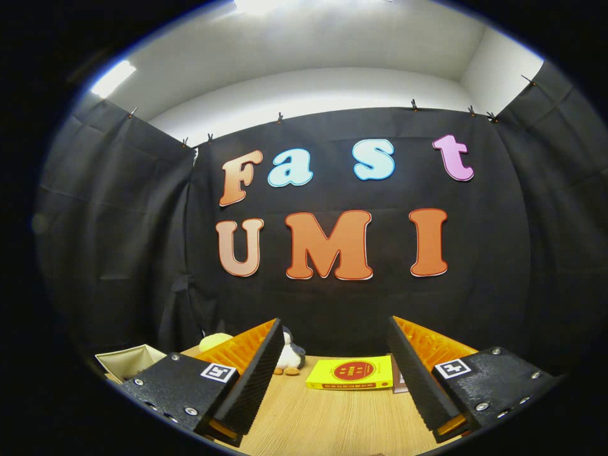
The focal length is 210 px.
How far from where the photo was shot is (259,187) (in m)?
1.010

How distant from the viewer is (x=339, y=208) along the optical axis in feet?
2.770

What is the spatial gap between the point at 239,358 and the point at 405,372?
0.308 feet

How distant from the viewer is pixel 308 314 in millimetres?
815

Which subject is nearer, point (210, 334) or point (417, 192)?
point (417, 192)

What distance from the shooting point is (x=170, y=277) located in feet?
3.268

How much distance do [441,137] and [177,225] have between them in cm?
152.4

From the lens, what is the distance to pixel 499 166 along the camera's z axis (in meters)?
0.599

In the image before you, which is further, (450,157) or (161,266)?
(161,266)

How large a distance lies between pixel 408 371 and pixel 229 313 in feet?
3.629

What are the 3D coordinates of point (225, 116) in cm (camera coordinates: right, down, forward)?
(-61.8, -94.6, 126.9)

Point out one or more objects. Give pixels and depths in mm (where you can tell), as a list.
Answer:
- pale cream box (127, 361)
- wooden table (327, 418)
- yellow book (351, 372): 467 mm
- small penguin plush (289, 358): 564 mm

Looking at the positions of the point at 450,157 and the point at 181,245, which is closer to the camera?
the point at 450,157

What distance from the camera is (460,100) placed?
0.794m

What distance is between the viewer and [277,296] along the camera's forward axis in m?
0.883

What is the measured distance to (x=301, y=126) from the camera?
0.988 meters

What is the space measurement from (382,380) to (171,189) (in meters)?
1.470

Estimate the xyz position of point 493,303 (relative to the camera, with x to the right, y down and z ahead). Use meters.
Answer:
(0.777, 0.362, 0.535)
